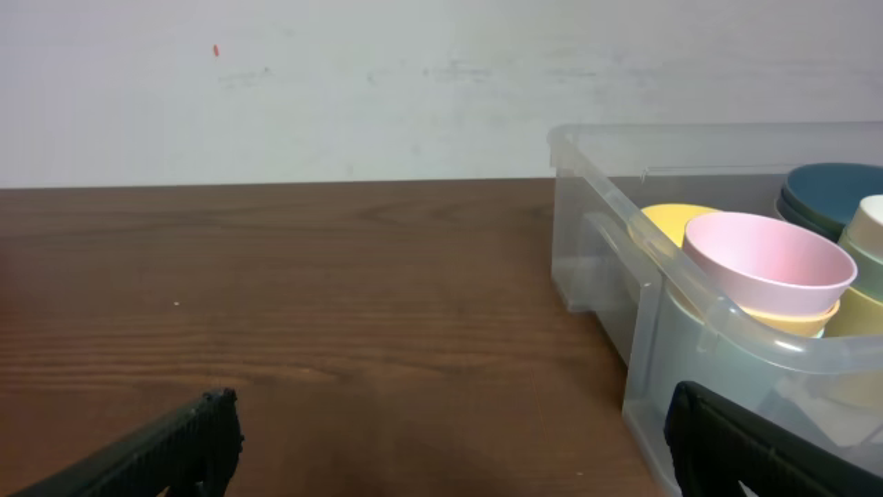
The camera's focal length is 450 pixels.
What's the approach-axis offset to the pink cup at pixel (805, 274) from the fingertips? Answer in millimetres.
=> Estimated 129 mm.
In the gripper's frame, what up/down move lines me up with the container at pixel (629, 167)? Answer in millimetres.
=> Shift 39 mm down.
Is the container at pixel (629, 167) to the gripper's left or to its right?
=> Right, judging by the image.
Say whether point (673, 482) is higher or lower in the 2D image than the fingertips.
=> In the 2D image, point (673, 482) appears lower than the fingertips.
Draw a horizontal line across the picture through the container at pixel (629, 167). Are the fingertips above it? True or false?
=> False.
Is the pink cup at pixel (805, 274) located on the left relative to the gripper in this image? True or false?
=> False.
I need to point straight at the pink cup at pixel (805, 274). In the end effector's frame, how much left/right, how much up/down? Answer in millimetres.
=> You'd move 186 mm right and 40 mm down.
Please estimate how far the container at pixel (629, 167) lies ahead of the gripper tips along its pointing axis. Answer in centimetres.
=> It's 32.2 cm.
